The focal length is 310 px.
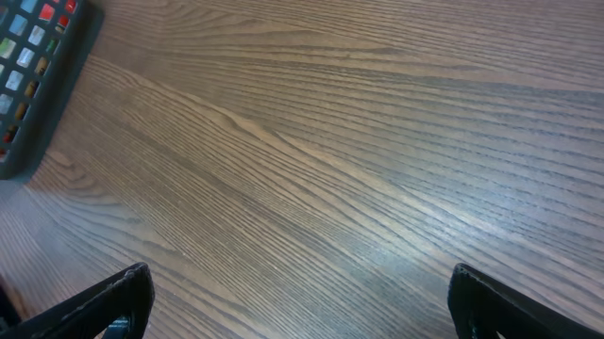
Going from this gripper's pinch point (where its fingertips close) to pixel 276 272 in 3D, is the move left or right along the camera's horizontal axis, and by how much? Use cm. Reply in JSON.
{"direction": "left", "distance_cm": 2.1}

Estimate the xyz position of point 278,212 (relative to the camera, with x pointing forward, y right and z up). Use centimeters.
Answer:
(29.8, -2.0, -4.3)

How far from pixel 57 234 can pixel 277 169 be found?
351mm

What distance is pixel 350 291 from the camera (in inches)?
9.94

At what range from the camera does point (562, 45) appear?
0.238 m

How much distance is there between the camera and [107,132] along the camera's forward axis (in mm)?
440

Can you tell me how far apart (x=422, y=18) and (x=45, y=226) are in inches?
21.97

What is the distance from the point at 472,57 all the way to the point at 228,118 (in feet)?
0.826

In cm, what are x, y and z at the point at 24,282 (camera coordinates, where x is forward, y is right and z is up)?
(42.6, -38.6, -16.1)

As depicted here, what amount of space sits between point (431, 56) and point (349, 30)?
0.091 meters

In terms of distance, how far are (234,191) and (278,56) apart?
16.1cm

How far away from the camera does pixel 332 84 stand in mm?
311

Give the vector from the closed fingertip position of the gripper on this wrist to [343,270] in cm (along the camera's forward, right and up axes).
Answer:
(16.4, 3.8, -5.2)

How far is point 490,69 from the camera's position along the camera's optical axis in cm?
25.5

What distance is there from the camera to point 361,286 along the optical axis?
0.250 meters

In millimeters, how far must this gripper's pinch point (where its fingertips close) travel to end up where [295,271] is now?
190

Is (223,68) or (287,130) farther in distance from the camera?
(223,68)

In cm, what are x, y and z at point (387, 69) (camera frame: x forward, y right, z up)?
(29.2, 8.4, 9.5)

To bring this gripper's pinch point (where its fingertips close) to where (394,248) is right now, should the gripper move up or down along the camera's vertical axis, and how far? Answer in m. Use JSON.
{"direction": "down", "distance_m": 0.030}

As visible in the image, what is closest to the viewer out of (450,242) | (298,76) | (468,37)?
(450,242)

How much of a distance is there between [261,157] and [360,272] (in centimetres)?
15.0

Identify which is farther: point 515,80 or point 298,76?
point 298,76

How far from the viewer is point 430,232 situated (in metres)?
0.241

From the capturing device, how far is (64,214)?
16.94 inches

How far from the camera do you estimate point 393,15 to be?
305 mm

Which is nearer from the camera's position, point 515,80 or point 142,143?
point 515,80

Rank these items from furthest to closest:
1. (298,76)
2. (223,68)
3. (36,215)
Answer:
1. (36,215)
2. (223,68)
3. (298,76)
